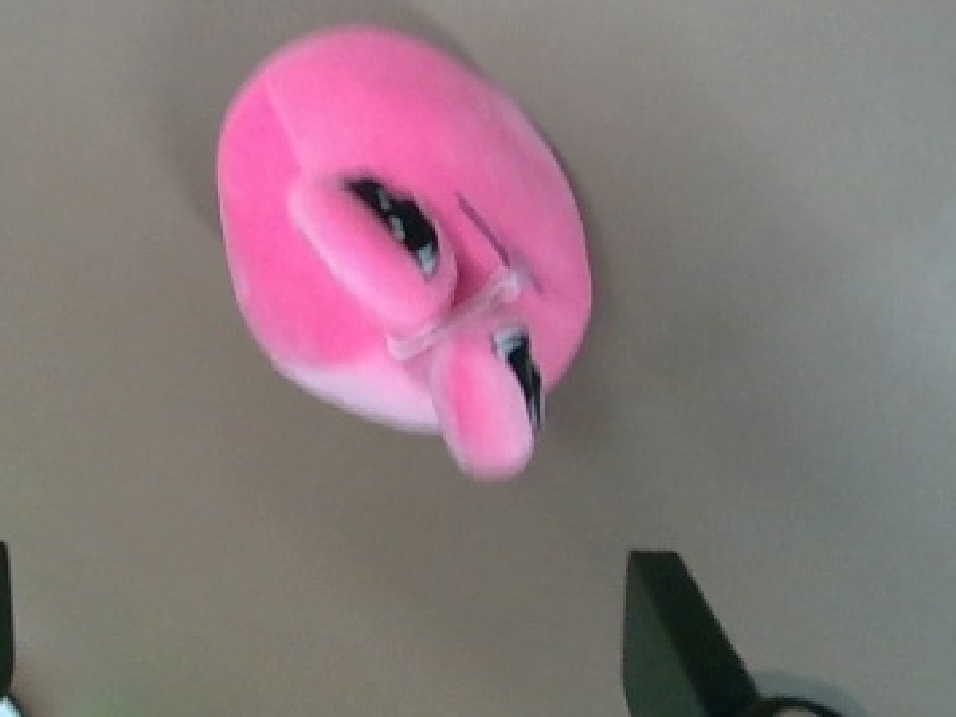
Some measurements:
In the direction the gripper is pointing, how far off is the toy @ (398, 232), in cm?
about 18.0 centimetres

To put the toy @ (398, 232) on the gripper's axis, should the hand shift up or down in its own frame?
up

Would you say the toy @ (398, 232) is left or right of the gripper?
right

